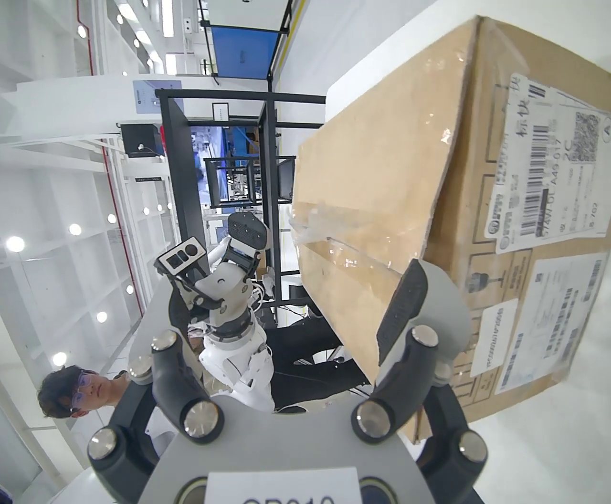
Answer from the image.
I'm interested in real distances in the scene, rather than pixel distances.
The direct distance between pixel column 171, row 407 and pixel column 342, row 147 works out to 8.8 inches.
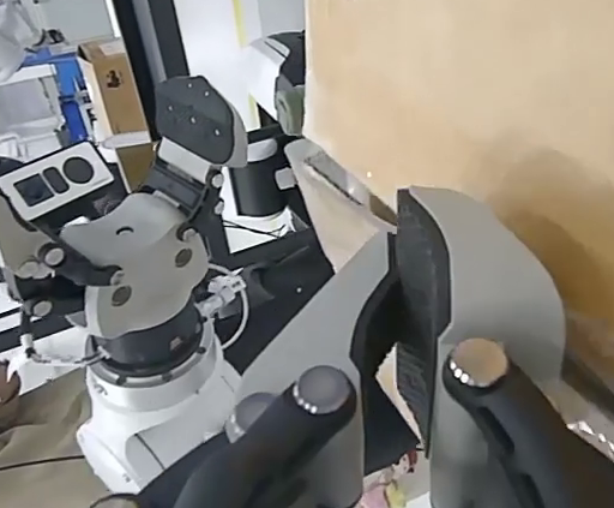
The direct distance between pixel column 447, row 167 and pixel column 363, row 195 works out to 1.7 inches.
